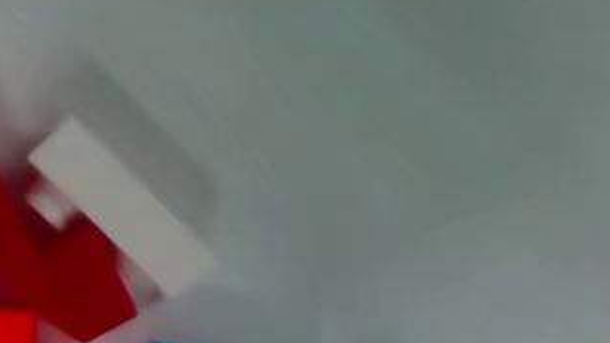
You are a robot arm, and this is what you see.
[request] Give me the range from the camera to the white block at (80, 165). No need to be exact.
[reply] about 18 cm
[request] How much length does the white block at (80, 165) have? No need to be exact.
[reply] about 3 cm
